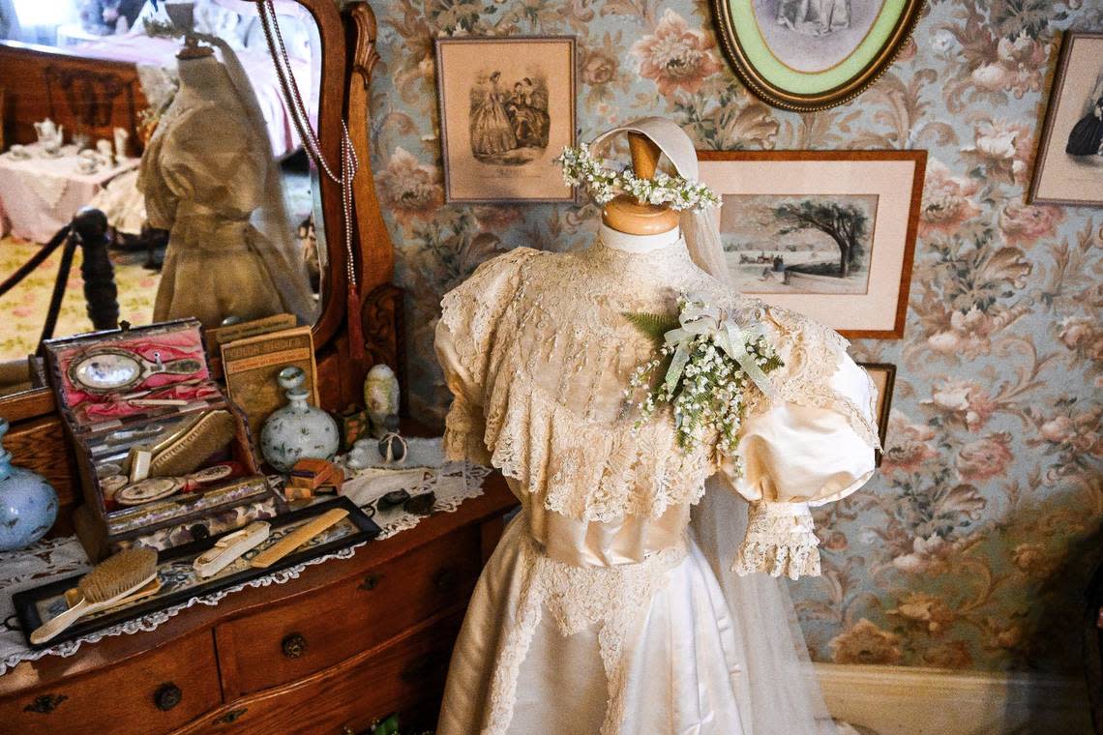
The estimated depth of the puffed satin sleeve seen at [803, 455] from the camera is 1.38 metres.
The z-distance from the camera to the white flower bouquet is 1.38 metres.
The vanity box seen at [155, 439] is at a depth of 1.71 metres.
